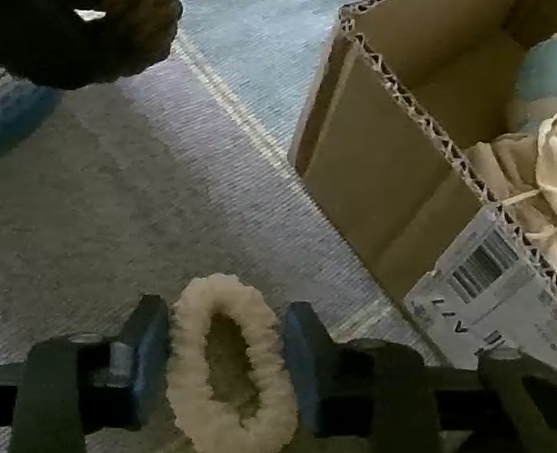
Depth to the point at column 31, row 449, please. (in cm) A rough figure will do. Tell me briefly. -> Around 7 centimetres.
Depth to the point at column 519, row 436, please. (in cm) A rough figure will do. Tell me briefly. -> Around 7 centimetres.
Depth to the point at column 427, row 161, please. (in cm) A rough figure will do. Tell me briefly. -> Around 14 centimetres.
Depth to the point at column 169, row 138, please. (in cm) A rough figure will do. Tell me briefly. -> Around 20 centimetres.
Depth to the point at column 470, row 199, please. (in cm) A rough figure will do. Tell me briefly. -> Around 13 centimetres.
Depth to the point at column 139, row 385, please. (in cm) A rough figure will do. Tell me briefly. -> Around 10 centimetres.
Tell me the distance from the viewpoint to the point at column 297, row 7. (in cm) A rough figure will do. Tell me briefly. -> Roughly 24 centimetres from the viewpoint.
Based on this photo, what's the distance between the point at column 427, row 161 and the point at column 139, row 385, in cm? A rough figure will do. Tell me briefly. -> Close to 8 centimetres.
